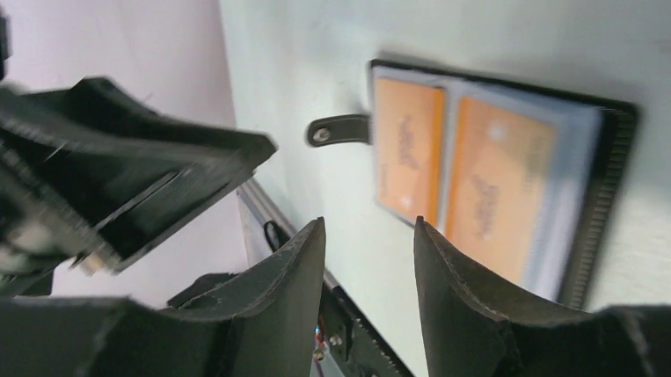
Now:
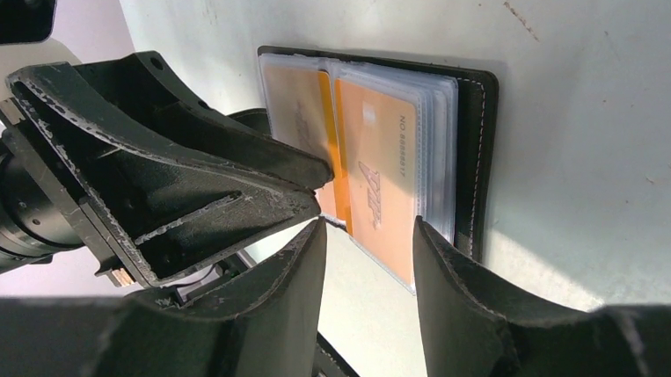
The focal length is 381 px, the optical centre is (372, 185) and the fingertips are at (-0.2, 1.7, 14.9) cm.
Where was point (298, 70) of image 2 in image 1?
[412, 85]
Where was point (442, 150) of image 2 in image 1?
[575, 170]
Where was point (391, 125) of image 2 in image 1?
[523, 144]
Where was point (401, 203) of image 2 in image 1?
[519, 216]
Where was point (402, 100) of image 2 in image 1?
[540, 122]
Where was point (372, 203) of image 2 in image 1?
[481, 216]
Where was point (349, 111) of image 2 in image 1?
[472, 128]
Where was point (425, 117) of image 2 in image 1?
[563, 139]
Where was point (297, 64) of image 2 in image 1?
[412, 79]
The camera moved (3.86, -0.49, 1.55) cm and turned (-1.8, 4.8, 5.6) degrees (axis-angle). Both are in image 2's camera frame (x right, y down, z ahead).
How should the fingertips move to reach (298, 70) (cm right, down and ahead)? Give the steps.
In image 1: (412, 85)
Lens distortion: small
Corrected for the turn = (412, 85) rotated by (1.8, -4.8, -5.6) degrees = (370, 71)
Shift in x = 370 - 298 = 72 px
Pixels from centre = 370 - 372 = -2 px
Depth = (focal length × move right - pixels from centre × move ahead) / shift = (381 × 3.86 - (-2) × 1.55) / 72 = (1470.66 - (-3.1)) / 72 = 1473.76 / 72 = 20.5 cm
Right of the camera = (x - centre x) × depth / focal length = (298 - 372) × 20.5 / 381 = -4.0 cm
Down from the camera = (y - centre y) × depth / focal length = (70 - 185) × 20.5 / 381 = -6.2 cm
From the fingertips = (right, down, depth) - fingertips = (-4.0, -6.2, 20.5) - (-0.2, 1.7, 14.9) = (-3.8, -7.9, 5.6) cm
Would closing now pinch that exact spot? no
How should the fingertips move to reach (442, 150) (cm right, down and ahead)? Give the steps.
In image 1: (575, 170)
Lens distortion: small
Corrected for the turn = (575, 170) rotated by (1.8, -4.8, -5.6) degrees = (533, 141)
Shift in x = 533 - 442 = 91 px
Pixels from centre = 533 - 372 = 161 px
Depth = (focal length × move right - pixels from centre × move ahead) / shift = (381 × 3.86 - 161 × 1.55) / 91 = (1470.66 - 249.55) / 91 = 1221.11 / 91 = 13.4 cm
Right of the camera = (x - centre x) × depth / focal length = (442 - 372) × 13.4 / 381 = 2.5 cm
Down from the camera = (y - centre y) × depth / focal length = (150 - 185) × 13.4 / 381 = -1.2 cm
From the fingertips = (right, down, depth) - fingertips = (2.5, -1.2, 13.4) - (-0.2, 1.7, 14.9) = (2.7, -2.9, -1.5) cm
Would closing now pinch that exact spot? no
